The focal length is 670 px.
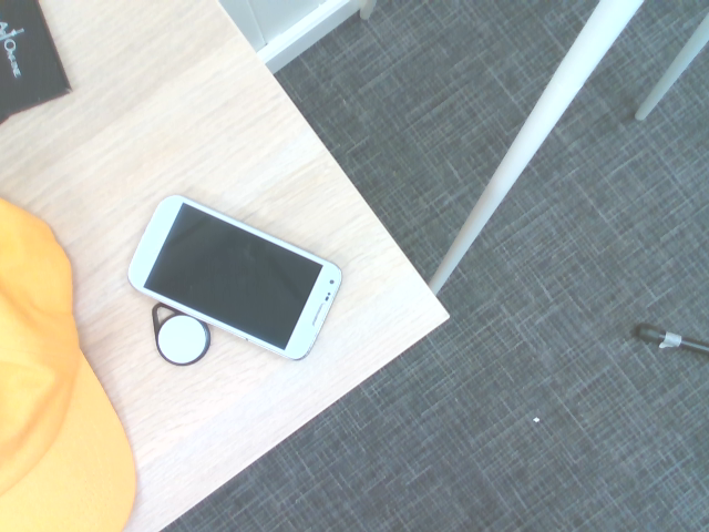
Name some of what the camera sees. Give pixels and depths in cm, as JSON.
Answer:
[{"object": "white phone", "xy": [236, 278], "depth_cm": 43.2}, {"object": "round tag", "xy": [183, 338], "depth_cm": 43.5}]

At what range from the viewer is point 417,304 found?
43.7 centimetres

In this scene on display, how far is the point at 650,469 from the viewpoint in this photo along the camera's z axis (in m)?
1.18

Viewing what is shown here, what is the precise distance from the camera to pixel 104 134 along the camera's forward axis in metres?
0.44

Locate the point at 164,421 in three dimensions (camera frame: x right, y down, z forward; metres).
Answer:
(-0.123, 0.104, 0.435)

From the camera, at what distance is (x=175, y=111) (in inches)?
17.34

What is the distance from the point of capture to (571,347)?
1191 millimetres

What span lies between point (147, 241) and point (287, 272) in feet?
0.30

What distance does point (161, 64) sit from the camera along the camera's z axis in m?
0.44

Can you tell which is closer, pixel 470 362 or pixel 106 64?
pixel 106 64

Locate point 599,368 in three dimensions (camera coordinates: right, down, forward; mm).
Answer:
(428, 191, 1188)

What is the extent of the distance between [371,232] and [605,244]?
879mm

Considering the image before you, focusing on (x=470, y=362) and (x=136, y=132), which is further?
(x=470, y=362)

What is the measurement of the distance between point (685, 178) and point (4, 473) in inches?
45.87

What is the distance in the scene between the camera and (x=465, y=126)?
125.0 cm

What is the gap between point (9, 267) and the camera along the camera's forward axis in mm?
410

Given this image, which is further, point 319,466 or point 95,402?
point 319,466

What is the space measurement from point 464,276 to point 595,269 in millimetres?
231
